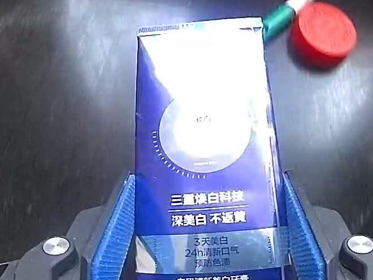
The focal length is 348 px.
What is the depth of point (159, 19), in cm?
27.8
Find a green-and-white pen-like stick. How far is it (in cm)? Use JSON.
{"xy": [283, 15], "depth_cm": 27.7}
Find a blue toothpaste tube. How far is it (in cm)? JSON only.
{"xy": [207, 156], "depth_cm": 12.3}
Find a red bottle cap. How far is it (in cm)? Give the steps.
Location: (323, 35)
Edges: (297, 13), (346, 58)
Size in pixels = sqrt((346 - 297)**2 + (58 - 13)**2) = 67 px
Physical size ~ 5.4 cm
Depth = focal length * physical size / size in pixels = 348 * 5.4 / 67 = 28.0 cm
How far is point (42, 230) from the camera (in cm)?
19.7
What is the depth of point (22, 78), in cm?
24.2
